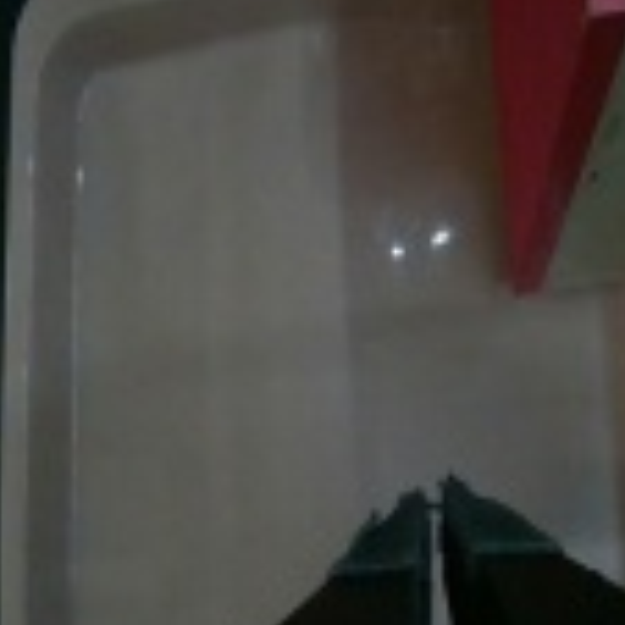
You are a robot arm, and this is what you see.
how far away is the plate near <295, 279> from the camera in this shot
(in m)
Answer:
0.21
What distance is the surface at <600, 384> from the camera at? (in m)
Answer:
0.19
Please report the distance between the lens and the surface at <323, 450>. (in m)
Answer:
0.20
